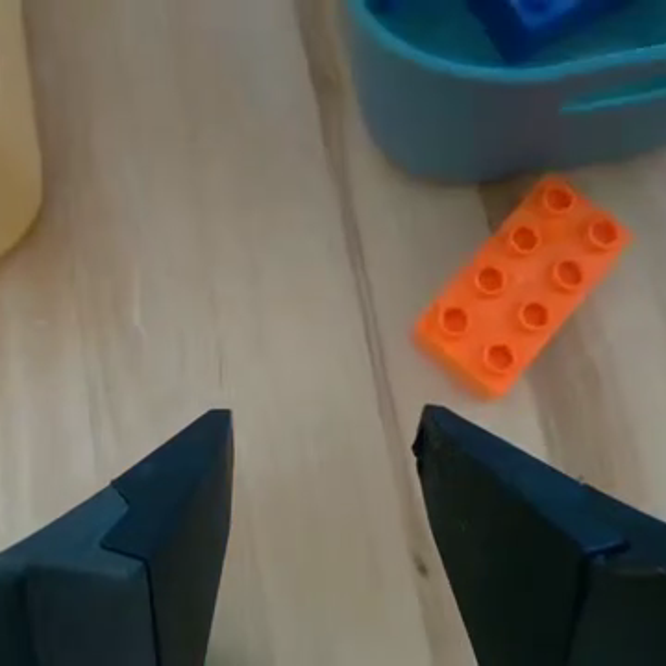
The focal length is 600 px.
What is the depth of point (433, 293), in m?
0.20
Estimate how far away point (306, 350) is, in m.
0.20
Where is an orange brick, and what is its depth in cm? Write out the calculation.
Location: (524, 287)
Endpoints: (447, 371), (591, 202)
Size in pixels = sqrt((591 - 447)^2 + (371 - 202)^2) = 222 px
Real size ≈ 6.9 cm
Distance = focal length * real size / size in pixels = 600 * 6.9 / 222 = 18.6 cm
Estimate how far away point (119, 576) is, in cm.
5.5
